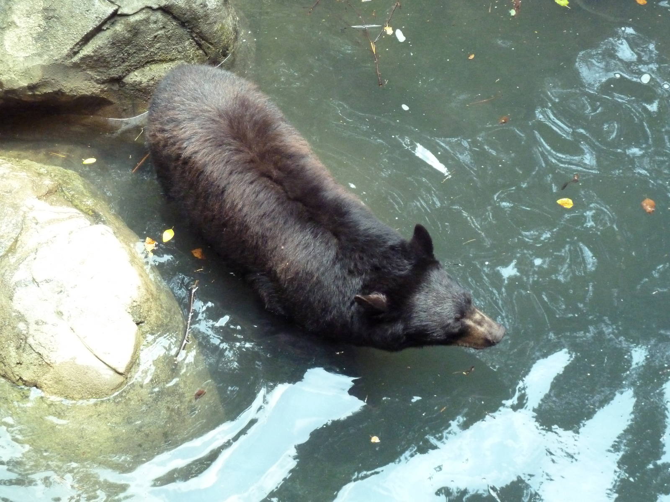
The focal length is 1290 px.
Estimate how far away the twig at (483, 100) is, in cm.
511.0
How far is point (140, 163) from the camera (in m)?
4.87
